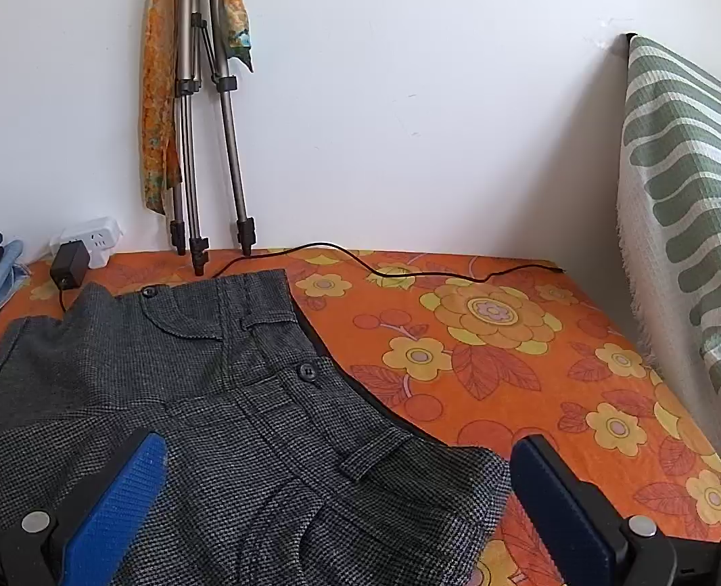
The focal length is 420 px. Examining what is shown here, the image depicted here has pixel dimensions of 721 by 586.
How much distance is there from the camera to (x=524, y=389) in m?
0.355

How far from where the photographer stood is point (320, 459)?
10.34 inches

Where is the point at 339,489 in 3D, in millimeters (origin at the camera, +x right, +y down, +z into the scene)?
(-12, 124, 242)

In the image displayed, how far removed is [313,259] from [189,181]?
202mm

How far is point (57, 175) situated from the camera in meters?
0.512

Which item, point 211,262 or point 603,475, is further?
point 211,262

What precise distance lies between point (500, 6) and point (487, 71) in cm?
10.6

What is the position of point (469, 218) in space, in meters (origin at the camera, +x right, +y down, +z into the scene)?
(0.165, -0.113, 0.610)

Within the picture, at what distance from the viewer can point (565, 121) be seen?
0.542 m

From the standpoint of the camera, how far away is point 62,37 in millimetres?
413

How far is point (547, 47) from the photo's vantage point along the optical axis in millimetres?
489

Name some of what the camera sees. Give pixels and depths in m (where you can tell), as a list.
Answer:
- fine houndstooth weave (170, 430)
- orange flowered counter (502, 350): 0.411 m

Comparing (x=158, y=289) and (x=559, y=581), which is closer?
(x=559, y=581)

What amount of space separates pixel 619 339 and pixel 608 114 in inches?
14.21

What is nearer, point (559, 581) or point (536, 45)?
point (559, 581)

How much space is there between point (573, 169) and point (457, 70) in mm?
239

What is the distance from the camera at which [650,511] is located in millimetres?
227

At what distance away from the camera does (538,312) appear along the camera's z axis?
490 mm
